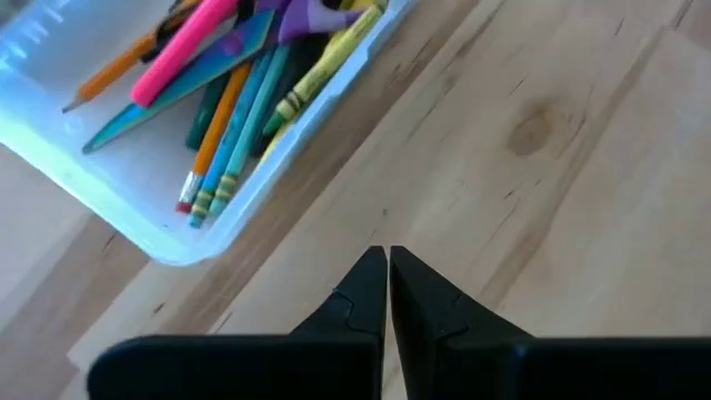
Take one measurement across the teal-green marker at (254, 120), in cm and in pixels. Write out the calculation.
Actual span ≈ 9.3 cm
Opposite edges: (215, 214), (287, 44)
Span in pixels = √((287 - 215)² + (214 - 44)²) = 185 px
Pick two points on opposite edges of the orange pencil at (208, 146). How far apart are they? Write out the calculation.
Actual span ≈ 8.1 cm
Opposite edges: (181, 211), (244, 62)
Span in pixels = √((244 - 181)² + (211 - 62)²) = 162 px
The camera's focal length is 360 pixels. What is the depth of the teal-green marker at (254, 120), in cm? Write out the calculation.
Depth = focal length × actual span / span in pixels = 360 × 9.3 / 185 = 18.1 cm
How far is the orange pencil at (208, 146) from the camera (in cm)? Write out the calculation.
Depth = focal length × actual span / span in pixels = 360 × 8.1 / 162 = 18.0 cm
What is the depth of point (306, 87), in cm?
17.1
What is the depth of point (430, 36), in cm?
20.1
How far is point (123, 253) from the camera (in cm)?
17.3
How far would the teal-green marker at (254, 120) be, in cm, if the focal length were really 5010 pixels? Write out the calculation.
Depth = focal length × actual span / span in pixels = 5010 × 9.3 / 185 = 251.9 cm
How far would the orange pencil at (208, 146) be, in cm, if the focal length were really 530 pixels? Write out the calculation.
Depth = focal length × actual span / span in pixels = 530 × 8.1 / 162 = 26.5 cm
